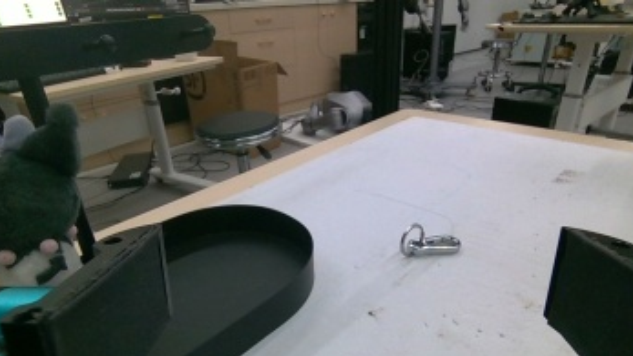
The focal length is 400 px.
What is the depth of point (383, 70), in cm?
147.7
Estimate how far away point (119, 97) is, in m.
1.949
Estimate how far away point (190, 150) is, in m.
2.617
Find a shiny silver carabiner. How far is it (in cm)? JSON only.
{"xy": [442, 243], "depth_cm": 36.2}
